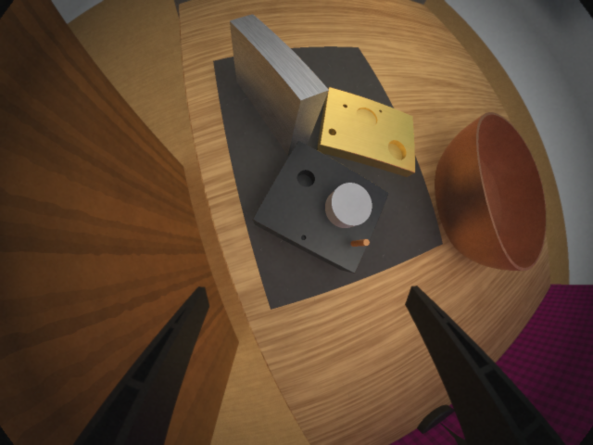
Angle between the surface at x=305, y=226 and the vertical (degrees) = 90 deg
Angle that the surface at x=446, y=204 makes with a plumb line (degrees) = 15 deg
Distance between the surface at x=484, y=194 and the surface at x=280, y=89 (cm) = 24.3 cm
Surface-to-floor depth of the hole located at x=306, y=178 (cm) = 1.5 cm
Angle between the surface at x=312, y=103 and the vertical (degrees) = 0 deg
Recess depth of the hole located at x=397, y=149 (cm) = 1.1 cm
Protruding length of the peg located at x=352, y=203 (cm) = 2.4 cm
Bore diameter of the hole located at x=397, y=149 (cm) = 3.0 cm
